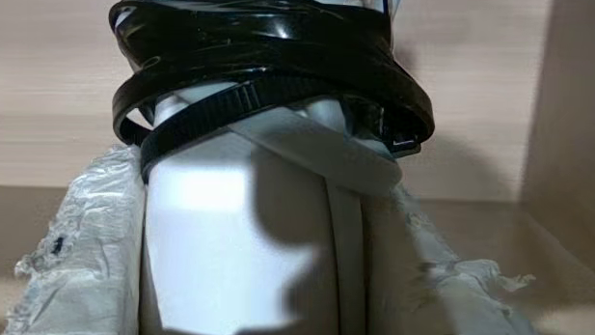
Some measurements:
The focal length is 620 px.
Question: Is the surface at 38,182 in excess of 780 millimetres from the lens?
Answer: no

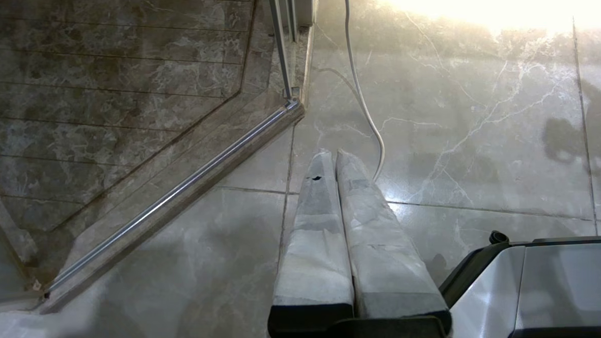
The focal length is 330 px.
Question: Is the surface at 384,55 in excess of 300 millimetres from the lens?
Answer: yes

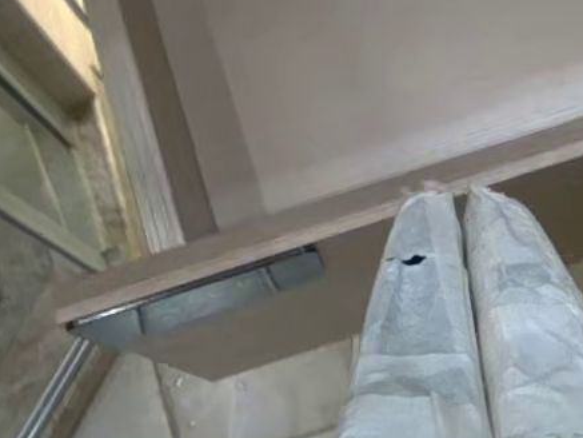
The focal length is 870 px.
Question: Is the surface at 42,195 in excess of 2000 millimetres from the lens?
Answer: no

